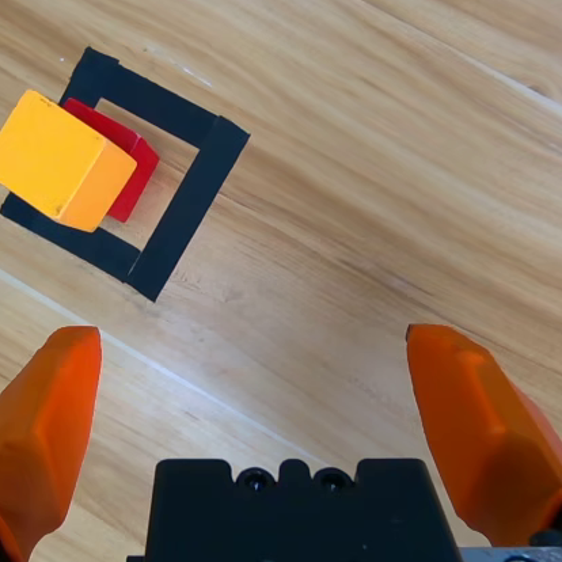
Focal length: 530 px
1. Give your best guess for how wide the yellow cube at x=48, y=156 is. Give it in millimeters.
About 53 mm
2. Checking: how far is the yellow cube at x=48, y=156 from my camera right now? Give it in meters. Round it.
About 0.21 m
